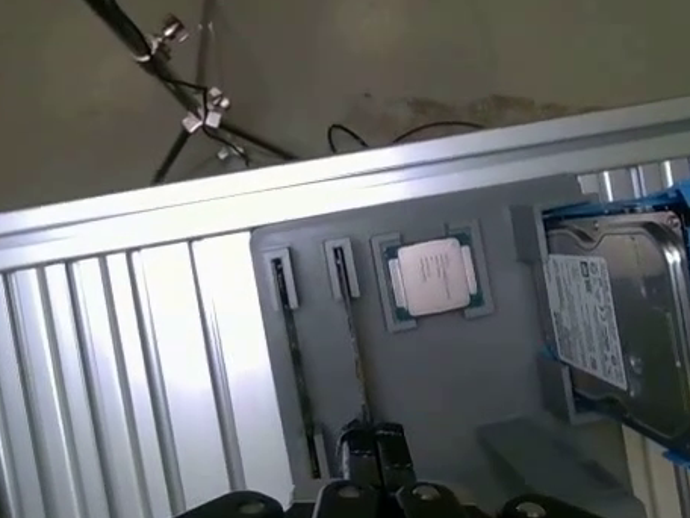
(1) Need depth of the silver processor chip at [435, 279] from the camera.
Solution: 35.3 centimeters
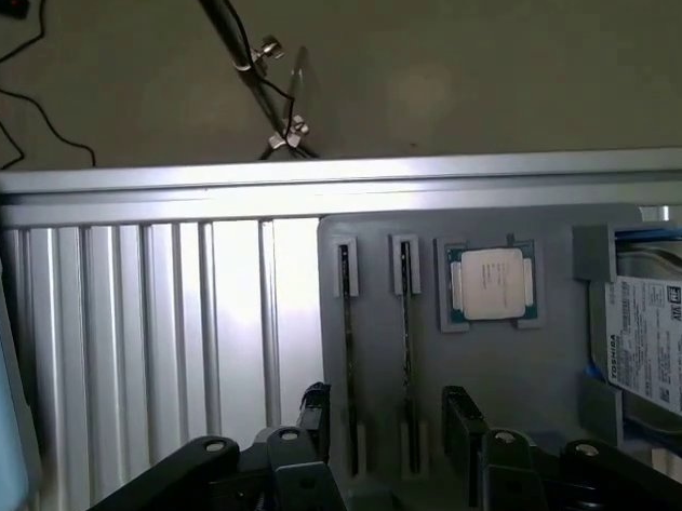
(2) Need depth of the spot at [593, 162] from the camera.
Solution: 27.0 centimeters
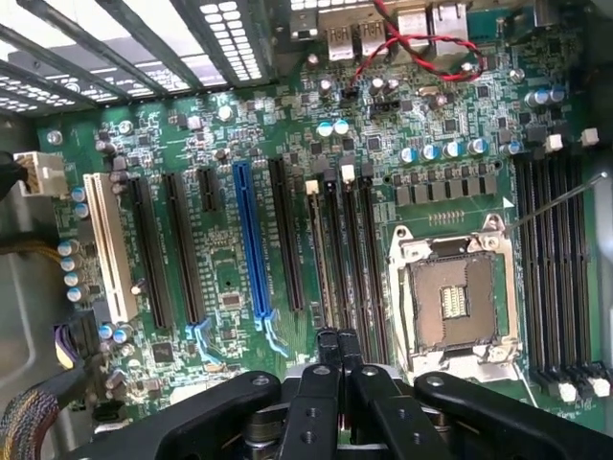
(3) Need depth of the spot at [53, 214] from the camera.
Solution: 22.0 centimeters
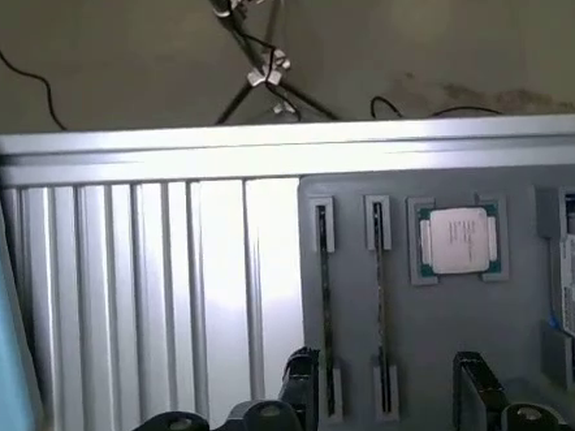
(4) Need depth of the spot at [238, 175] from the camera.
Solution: 35.1 centimeters
